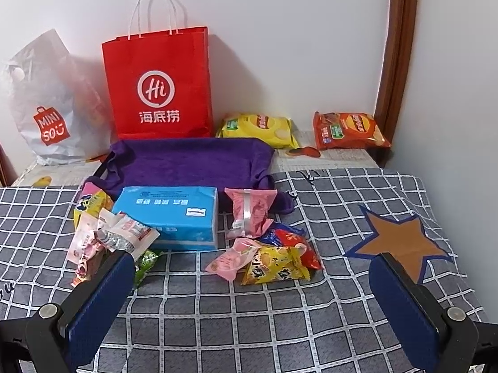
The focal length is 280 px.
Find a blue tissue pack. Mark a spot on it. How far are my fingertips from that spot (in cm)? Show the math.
Where the fingertips would meet: at (254, 249), depth ≈ 12.9 cm
Blue tissue pack: at (169, 217), depth ≈ 35.9 cm
Ahead = object depth − fingertip depth = 35.9 − 12.9 = 23.0 cm
Right of the fingertips ≈ -11.2 cm
Down from the fingertips ≈ 2.2 cm
Total distance = √(ahead² + right² + down²) = √(23.0² + (-11.2)² + 2.2²) = 25.7 cm
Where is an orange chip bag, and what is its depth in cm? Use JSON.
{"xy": [350, 130], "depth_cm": 65.8}
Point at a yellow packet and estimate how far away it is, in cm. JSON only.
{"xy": [276, 266], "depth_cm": 32.1}
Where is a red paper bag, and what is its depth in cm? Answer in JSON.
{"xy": [160, 85], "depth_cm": 54.2}
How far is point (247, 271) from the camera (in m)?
0.336
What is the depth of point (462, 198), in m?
0.433
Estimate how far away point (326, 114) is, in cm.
69.3
